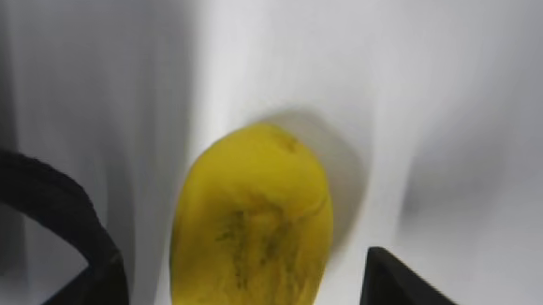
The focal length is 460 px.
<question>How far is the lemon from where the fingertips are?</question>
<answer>about 0.5 inches</answer>
